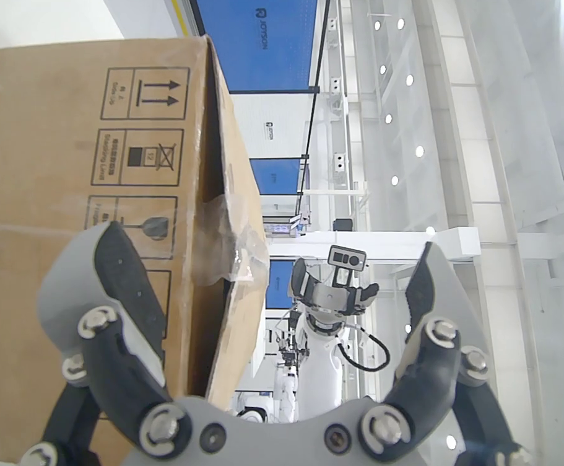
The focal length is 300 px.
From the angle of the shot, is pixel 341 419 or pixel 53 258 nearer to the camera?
pixel 341 419

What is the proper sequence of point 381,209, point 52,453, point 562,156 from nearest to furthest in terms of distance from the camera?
1. point 52,453
2. point 562,156
3. point 381,209

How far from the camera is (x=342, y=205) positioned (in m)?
6.861

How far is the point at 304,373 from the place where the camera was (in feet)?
1.775

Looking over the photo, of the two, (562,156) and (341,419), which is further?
(562,156)

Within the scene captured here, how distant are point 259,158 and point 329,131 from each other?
3546mm

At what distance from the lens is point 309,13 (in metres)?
2.166

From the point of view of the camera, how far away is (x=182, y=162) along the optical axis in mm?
161

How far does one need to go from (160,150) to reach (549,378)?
6.017m

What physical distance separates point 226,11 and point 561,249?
5163 mm

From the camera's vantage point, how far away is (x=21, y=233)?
0.156 metres

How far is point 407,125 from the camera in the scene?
6040mm

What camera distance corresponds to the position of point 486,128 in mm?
4889

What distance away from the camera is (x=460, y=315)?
9.0 centimetres

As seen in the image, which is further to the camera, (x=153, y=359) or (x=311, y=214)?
(x=311, y=214)

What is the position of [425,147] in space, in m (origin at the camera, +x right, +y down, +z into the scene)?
(2.735, -1.643, 5.660)

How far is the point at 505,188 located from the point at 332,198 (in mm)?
3253

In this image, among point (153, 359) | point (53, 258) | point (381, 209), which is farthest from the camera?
point (381, 209)

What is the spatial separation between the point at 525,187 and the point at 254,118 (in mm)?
4205

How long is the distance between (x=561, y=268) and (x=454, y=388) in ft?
18.490

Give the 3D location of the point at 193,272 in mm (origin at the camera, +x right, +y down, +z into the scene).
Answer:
(-46, 21, 152)

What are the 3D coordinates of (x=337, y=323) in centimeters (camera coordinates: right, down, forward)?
(9.5, 15.4, 50.5)

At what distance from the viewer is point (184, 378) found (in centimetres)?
14.1
